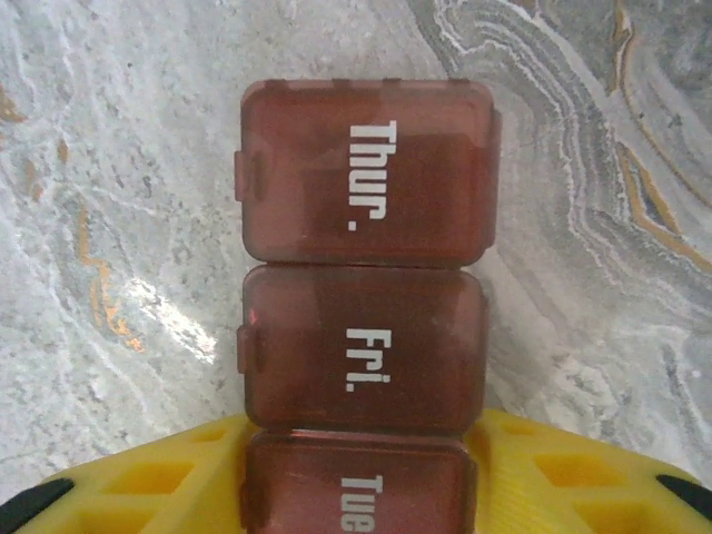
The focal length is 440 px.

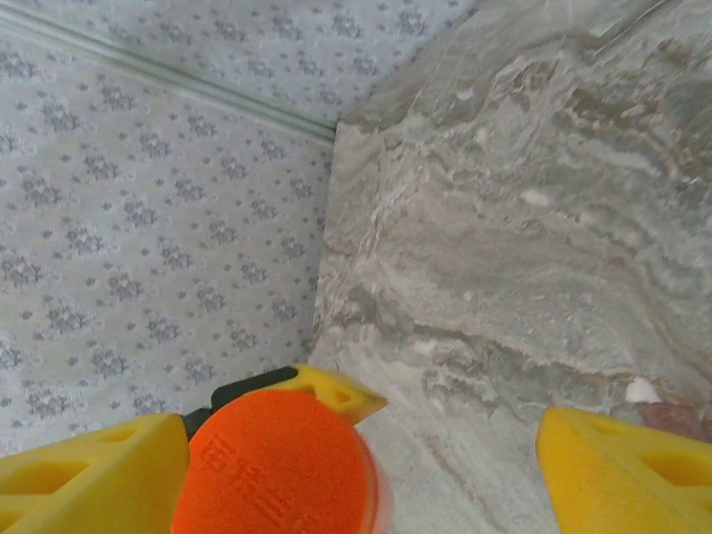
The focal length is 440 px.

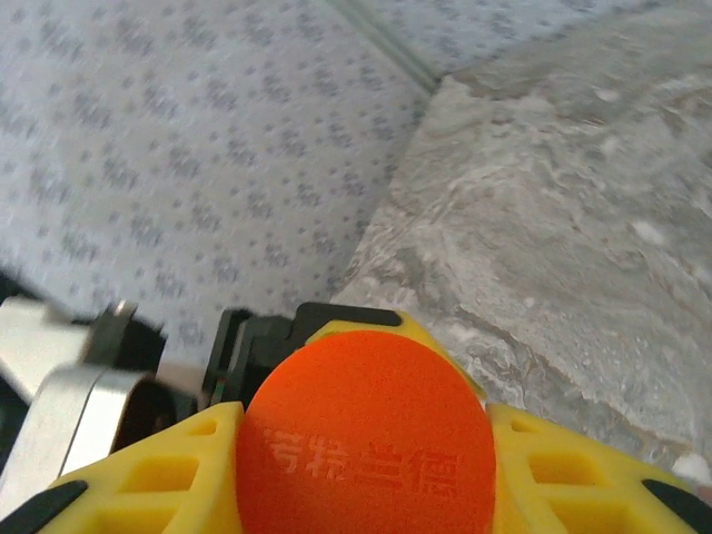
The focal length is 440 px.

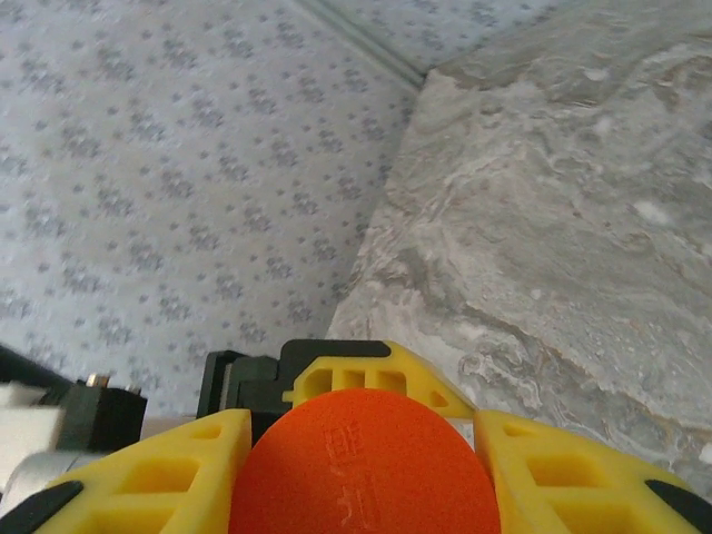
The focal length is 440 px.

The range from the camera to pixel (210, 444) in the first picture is 7.5 centimetres.
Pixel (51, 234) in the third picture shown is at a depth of 58.0 centimetres.
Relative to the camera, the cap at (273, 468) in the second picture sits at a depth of 10.5 centimetres.
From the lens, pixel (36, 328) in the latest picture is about 58.0 centimetres away.
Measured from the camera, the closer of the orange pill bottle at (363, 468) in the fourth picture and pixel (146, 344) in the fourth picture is the orange pill bottle at (363, 468) in the fourth picture.
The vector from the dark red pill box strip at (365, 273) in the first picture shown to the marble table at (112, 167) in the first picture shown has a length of 6.1 centimetres.
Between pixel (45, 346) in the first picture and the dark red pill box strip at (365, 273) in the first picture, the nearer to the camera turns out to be the dark red pill box strip at (365, 273) in the first picture.
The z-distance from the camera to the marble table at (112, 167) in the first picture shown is 9.2 centimetres.
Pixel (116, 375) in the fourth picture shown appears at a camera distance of 63.3 centimetres.
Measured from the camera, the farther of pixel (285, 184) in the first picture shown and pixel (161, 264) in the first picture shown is pixel (161, 264) in the first picture shown.
